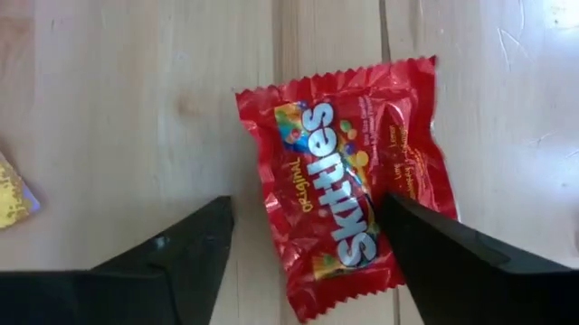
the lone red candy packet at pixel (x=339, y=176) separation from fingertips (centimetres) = 2.5
